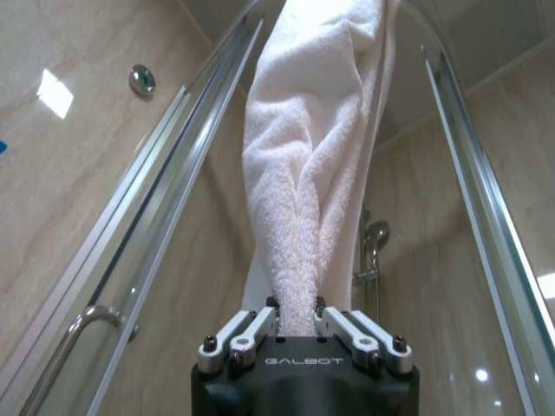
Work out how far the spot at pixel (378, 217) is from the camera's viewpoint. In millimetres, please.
1302
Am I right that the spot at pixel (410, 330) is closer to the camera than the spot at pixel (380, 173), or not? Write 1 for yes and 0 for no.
1
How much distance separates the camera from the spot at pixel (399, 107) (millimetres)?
1392
